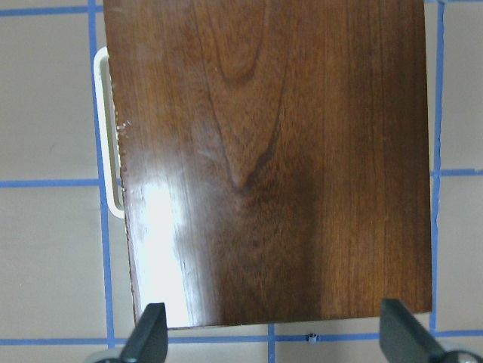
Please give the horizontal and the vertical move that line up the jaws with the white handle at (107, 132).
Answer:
Move the gripper 148 mm to the left and 85 mm up.
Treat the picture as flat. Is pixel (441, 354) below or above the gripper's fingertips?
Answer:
In the picture, pixel (441, 354) is below the gripper's fingertips.
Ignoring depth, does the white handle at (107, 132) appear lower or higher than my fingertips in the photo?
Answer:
In the photo, the white handle at (107, 132) appears higher than the fingertips.
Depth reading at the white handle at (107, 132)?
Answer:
About 346 mm from the camera.
